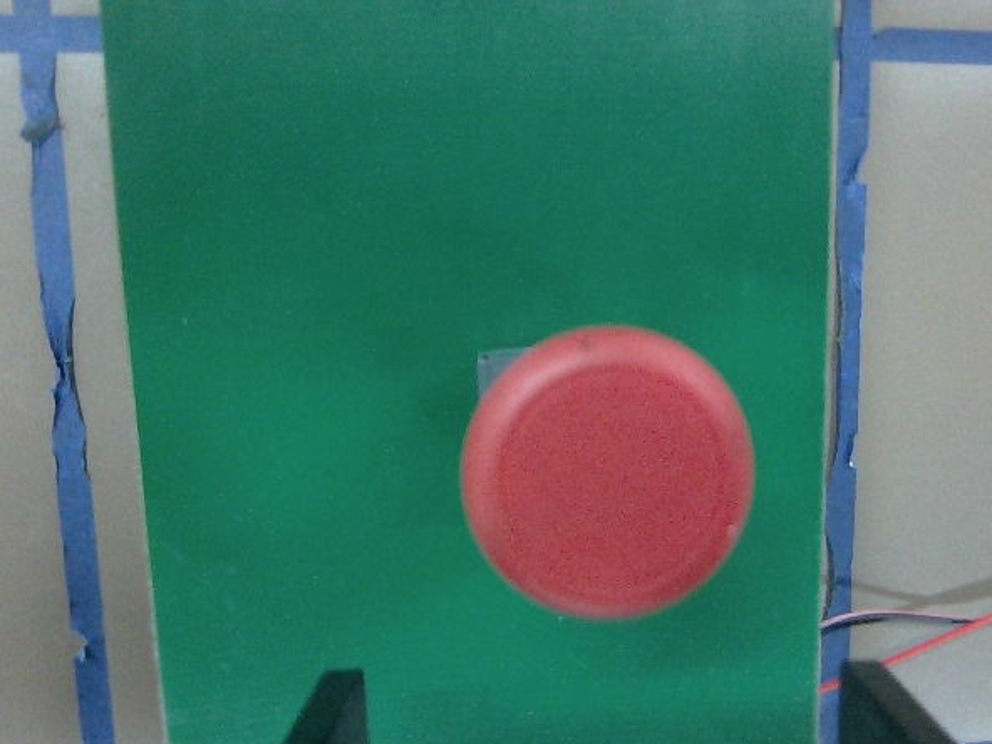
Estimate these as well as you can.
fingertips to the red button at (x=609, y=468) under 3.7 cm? No.
